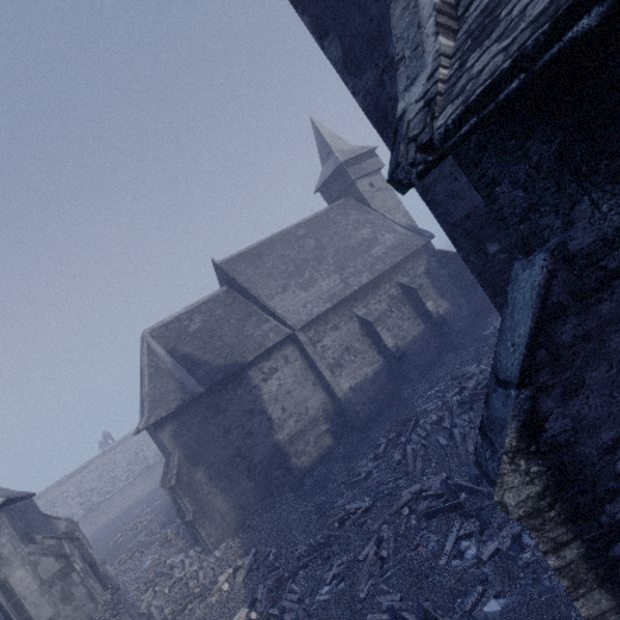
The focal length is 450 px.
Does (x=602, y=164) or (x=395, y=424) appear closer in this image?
(x=602, y=164)

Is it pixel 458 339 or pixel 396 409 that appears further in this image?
pixel 458 339

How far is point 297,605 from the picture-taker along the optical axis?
12.5 meters

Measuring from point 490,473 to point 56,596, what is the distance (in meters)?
17.6

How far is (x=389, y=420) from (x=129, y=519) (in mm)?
41879

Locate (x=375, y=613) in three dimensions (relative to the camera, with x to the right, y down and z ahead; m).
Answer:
(1.53, 7.07, 10.27)

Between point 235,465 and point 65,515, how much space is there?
5348cm

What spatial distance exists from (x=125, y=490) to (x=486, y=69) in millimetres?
73272

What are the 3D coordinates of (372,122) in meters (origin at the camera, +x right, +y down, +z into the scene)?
(0.93, -2.77, 6.69)

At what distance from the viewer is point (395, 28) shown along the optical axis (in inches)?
137

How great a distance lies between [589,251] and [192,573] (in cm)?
2236

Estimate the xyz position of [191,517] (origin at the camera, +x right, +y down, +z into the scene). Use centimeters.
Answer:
(-587, 1025, 2188)

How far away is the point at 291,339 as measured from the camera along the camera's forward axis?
25671 millimetres

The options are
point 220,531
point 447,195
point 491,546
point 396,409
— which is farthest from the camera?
point 396,409

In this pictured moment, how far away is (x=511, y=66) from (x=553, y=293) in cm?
145

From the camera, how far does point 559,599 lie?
7.72 m

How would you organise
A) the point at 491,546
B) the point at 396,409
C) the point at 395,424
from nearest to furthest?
the point at 491,546
the point at 395,424
the point at 396,409

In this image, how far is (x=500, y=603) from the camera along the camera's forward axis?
867 cm

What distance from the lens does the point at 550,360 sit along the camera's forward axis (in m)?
2.95

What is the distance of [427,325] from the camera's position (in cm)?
2935

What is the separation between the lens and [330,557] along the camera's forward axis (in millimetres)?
14269

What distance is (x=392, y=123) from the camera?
21.2ft

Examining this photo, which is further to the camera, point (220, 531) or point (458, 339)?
point (458, 339)
